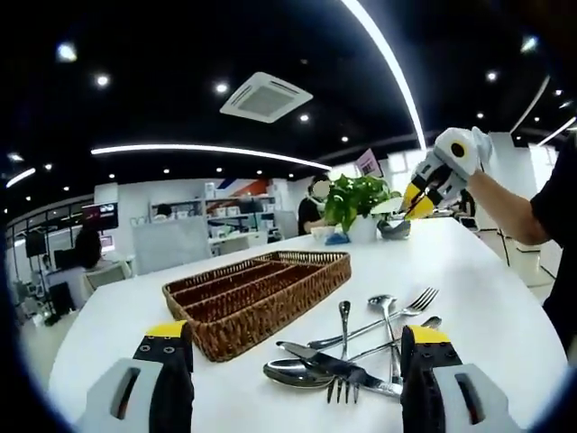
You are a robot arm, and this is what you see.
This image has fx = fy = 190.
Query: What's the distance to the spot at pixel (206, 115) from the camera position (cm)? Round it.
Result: Its depth is about 229 cm.
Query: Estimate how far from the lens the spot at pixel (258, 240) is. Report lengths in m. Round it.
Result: Roughly 3.34 m from the viewpoint.
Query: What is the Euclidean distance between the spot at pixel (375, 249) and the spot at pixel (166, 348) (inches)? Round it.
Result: Looks like 27 in.
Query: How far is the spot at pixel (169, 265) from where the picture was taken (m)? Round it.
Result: The depth is 0.82 m.
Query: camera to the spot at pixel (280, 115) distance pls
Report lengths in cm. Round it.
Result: It's 248 cm away.
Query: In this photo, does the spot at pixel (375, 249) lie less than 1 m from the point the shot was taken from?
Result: Yes.
